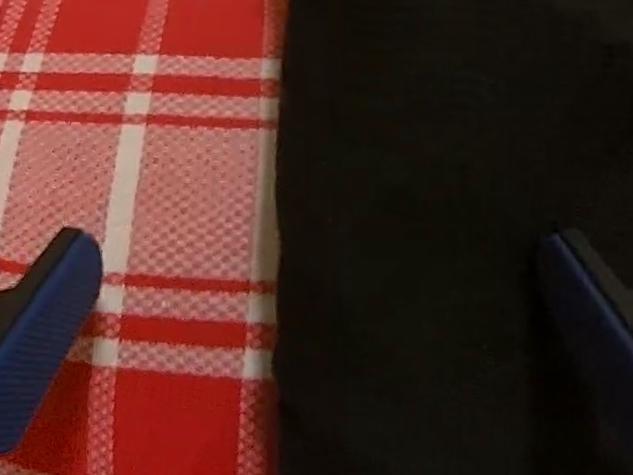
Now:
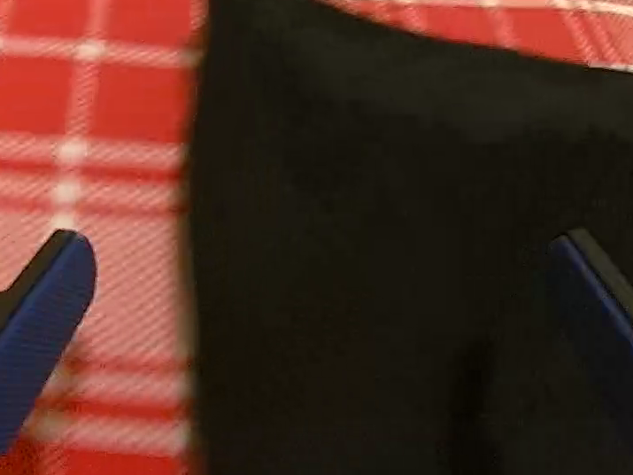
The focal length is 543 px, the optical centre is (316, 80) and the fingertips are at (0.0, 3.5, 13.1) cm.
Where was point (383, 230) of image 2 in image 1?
[474, 139]
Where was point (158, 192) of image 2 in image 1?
[235, 103]
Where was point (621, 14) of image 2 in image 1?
out of view
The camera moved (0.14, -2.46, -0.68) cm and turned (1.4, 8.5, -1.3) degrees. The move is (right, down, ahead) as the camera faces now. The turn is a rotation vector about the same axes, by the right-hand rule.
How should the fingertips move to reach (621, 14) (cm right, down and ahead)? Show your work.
In image 1: out of view, so can't triangulate
Estimated depth ≈ 24.7 cm
Right of the camera ≈ 15.7 cm
Down from the camera ≈ -3.4 cm
From the fingertips = (right, down, depth) - fingertips = (15.7, -3.4, 24.7) - (0.0, 3.5, 13.1) = (15.7, -6.9, 11.6) cm
Between the fingers? no
